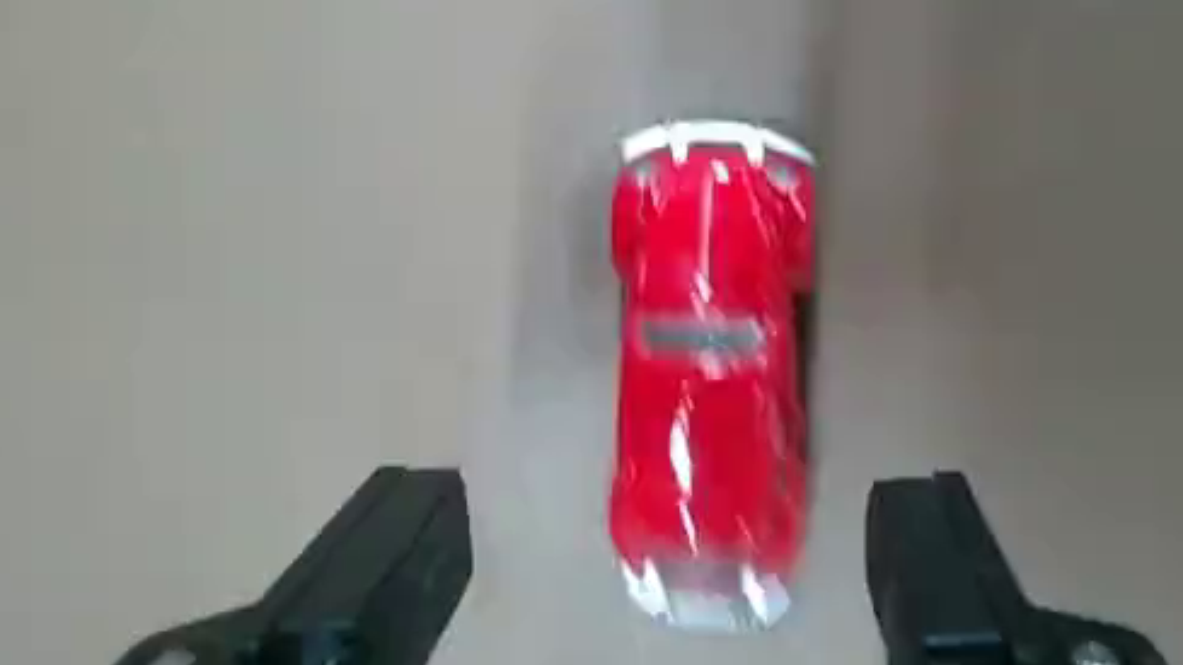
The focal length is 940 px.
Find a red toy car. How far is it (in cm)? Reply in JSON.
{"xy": [714, 197], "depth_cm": 19.6}
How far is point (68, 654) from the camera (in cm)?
24.8
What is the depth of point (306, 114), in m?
0.226
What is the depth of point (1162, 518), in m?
0.213
